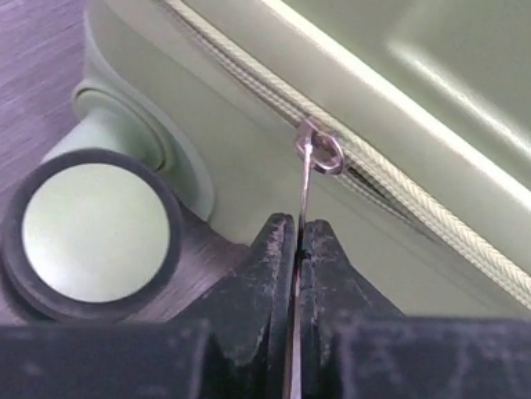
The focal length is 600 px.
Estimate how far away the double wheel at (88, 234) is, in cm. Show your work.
Real size ≈ 5.3 cm
Endpoints: (2, 231), (180, 239)
Apparent size = sqrt((180 - 2)^2 + (239 - 231)^2) = 178 px
Depth = focal length * real size / apparent size = 600 * 5.3 / 178 = 17.9 cm
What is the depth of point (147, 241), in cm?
19.3
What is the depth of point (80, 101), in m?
0.22
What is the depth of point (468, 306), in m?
0.17
